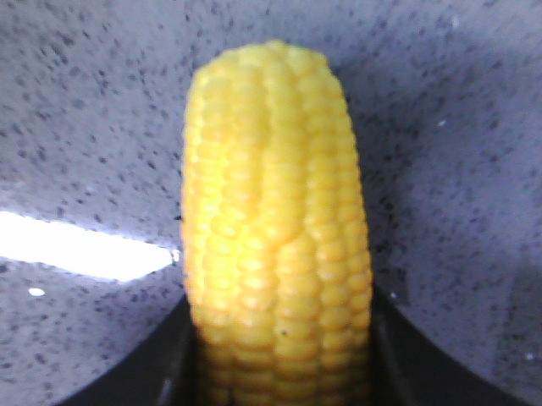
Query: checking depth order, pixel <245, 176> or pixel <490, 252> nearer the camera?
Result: pixel <245, 176>
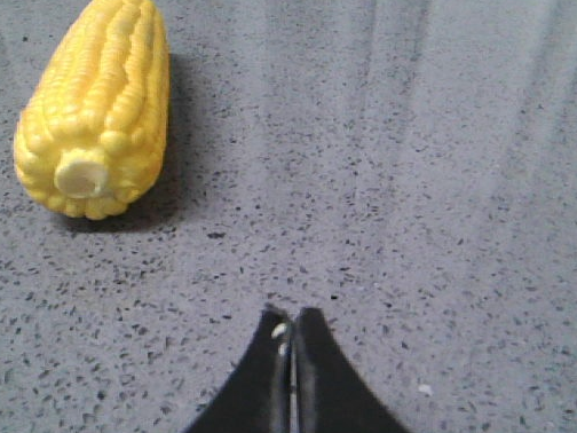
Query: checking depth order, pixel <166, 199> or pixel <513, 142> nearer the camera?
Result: pixel <166, 199>
